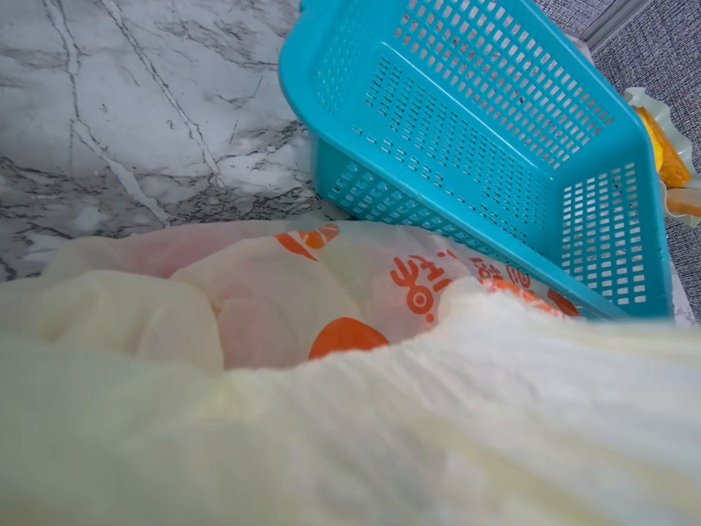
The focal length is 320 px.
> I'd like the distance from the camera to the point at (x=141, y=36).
0.249 m
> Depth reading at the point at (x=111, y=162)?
0.219 m
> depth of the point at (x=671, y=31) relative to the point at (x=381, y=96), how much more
0.182 m
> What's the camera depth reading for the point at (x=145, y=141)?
0.229 m
